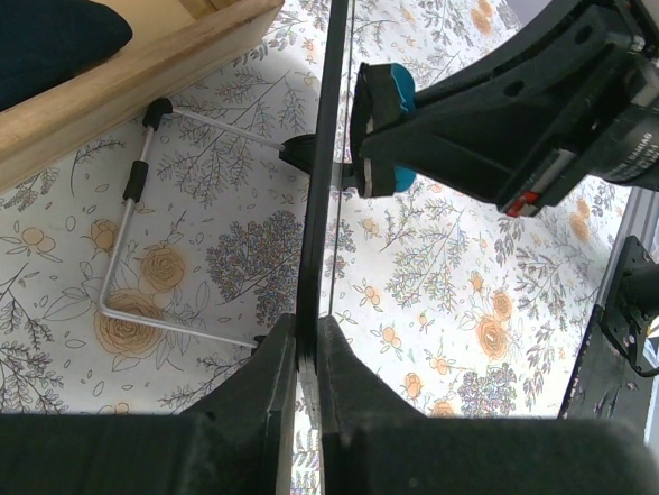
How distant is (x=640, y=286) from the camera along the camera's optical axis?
0.598 metres

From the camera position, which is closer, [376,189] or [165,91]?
[376,189]

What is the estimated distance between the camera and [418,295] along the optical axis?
1.369 feet

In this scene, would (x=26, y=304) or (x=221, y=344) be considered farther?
(x=221, y=344)

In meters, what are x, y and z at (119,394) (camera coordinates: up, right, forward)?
(-0.081, -0.116, 0.259)

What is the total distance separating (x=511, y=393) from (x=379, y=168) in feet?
0.944

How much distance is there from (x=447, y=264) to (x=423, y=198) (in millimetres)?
67

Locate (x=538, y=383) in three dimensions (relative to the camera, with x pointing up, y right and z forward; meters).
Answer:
(-0.132, 0.203, 0.470)

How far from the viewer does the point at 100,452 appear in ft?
0.104

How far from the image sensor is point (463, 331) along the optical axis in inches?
17.07

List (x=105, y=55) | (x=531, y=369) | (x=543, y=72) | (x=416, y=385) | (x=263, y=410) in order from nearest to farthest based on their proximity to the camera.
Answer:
1. (x=263, y=410)
2. (x=543, y=72)
3. (x=105, y=55)
4. (x=416, y=385)
5. (x=531, y=369)

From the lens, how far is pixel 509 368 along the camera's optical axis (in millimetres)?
452

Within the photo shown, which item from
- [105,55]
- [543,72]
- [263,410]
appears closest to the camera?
[263,410]

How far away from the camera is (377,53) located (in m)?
0.503

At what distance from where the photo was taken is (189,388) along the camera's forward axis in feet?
0.926

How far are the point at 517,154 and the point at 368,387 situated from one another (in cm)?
19.1

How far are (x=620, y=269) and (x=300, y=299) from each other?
0.637 meters

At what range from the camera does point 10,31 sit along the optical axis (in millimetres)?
247

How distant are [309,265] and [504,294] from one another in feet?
1.350

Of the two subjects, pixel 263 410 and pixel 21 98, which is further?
pixel 21 98

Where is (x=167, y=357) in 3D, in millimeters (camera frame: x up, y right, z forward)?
(-65, -96, 281)

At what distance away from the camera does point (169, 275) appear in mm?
298

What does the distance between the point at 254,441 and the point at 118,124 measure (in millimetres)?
314
